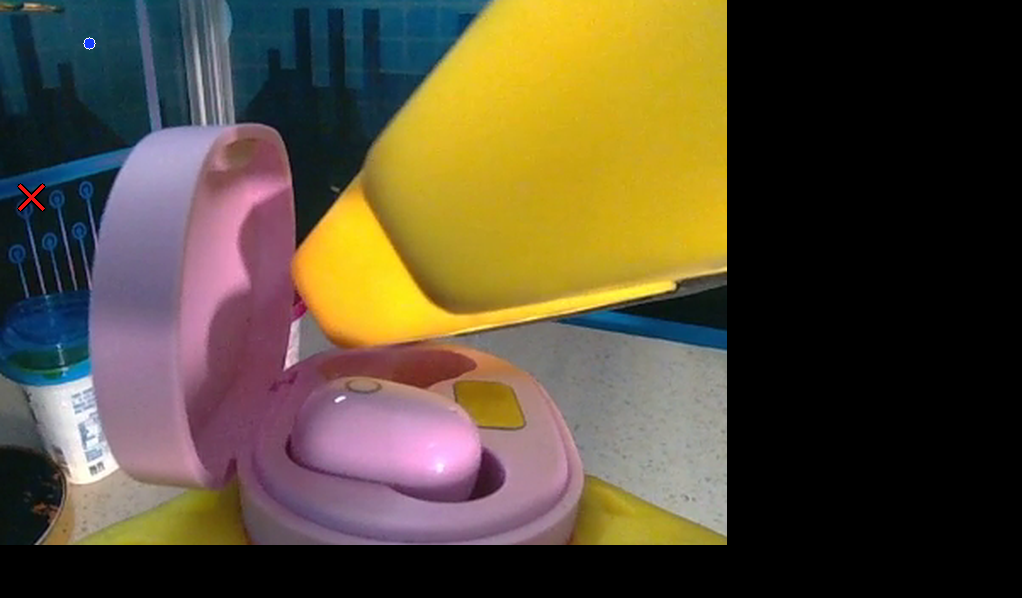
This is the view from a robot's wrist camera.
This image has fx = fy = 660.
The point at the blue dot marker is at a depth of 26 in.
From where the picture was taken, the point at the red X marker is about 25 in away.
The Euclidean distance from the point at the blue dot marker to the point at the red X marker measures 7 in.
